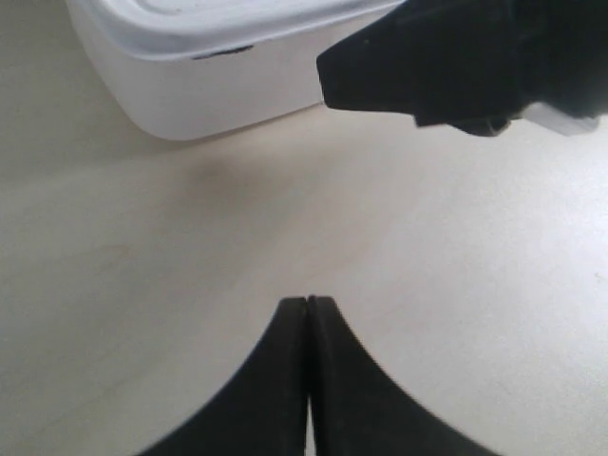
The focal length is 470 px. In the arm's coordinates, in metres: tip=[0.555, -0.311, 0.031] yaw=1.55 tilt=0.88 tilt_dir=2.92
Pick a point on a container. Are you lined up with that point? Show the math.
Container: pixel (210, 81)
Spot straight below the gripper: (271, 368)
Gap right in the picture ≈ -0.032 m
Gap up in the picture ≈ 0.090 m
Picture right, in the arm's axes = (cos(yaw), sin(yaw)) = (cos(1.55), sin(1.55)) = (0.021, 1.000)
Picture up, in the arm's axes = (-sin(yaw), cos(yaw)) = (-1.000, 0.021)
Move = gap right × picture right + gap up × picture up = -0.032 × (0.021, 1.000) + 0.090 × (-1.000, 0.021) = (-0.091, -0.030) m
Target = tip + move = (0.555, -0.311) + (-0.091, -0.030) = (0.464, -0.341) m
Length of the move = √((-0.091)² + (-0.030)²) = 0.096 m
Lined up (within 0.02 m)? 0.096 ≥ 0.02, so no
